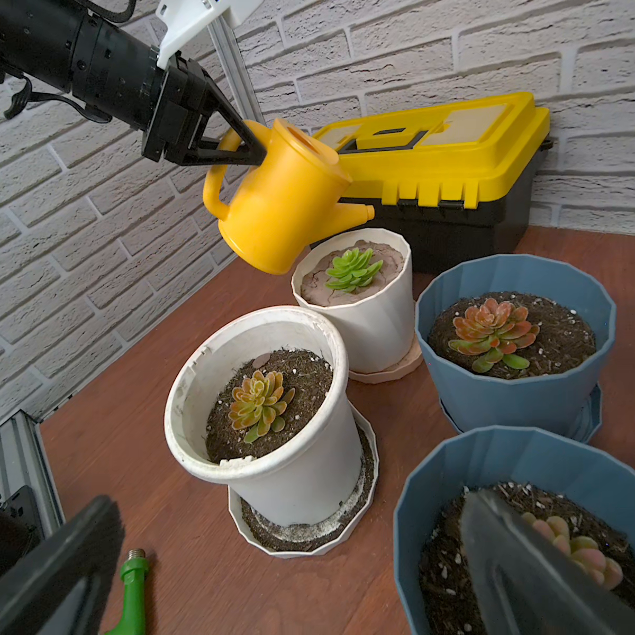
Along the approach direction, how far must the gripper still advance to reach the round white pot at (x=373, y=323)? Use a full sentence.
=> The approach-axis offset between the TCP and the round white pot at (x=373, y=323) is 26.6 centimeters.
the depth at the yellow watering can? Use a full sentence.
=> The distance between the camera and the yellow watering can comes out to 35.4 centimeters.
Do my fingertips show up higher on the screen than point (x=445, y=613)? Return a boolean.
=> True.
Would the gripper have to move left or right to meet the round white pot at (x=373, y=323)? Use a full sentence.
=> Relative to my fingers, the round white pot at (x=373, y=323) is on my right.
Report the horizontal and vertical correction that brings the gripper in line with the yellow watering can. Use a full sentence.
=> The alignment correction needed for the yellow watering can in the end effector's frame is 1.1 centimeters to the left and 1.2 centimeters up.
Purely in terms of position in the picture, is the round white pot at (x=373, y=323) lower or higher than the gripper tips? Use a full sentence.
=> The round white pot at (x=373, y=323) is higher in the picture.
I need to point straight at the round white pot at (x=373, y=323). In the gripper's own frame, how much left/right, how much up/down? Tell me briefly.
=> Shift 8.0 centimeters to the right and 8.8 centimeters down.
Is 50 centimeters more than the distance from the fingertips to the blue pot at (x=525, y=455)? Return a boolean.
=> True
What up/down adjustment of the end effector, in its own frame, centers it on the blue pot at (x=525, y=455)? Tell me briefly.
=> Go 8.9 centimeters down.
